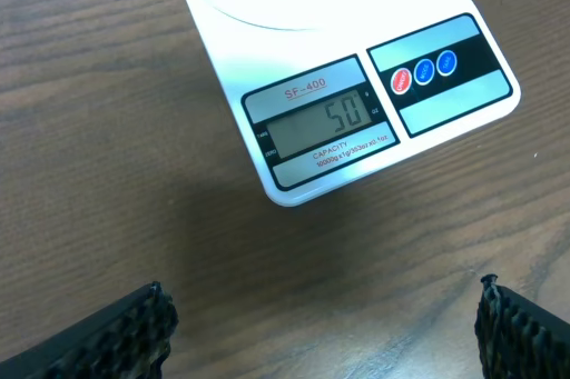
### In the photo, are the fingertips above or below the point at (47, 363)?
Above

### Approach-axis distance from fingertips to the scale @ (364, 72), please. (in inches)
5.2 in

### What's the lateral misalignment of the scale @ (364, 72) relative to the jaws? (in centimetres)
Right by 2.1 cm

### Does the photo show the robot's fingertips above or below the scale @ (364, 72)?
Below

